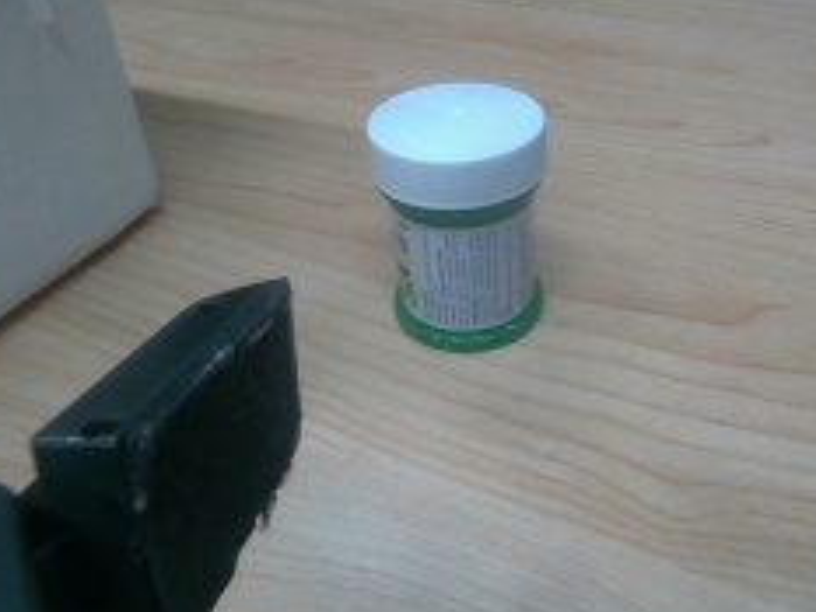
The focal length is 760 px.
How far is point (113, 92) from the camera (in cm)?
21.3
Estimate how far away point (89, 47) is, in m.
0.201
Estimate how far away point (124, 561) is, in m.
0.064
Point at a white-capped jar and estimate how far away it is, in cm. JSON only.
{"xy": [457, 134], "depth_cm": 16.6}
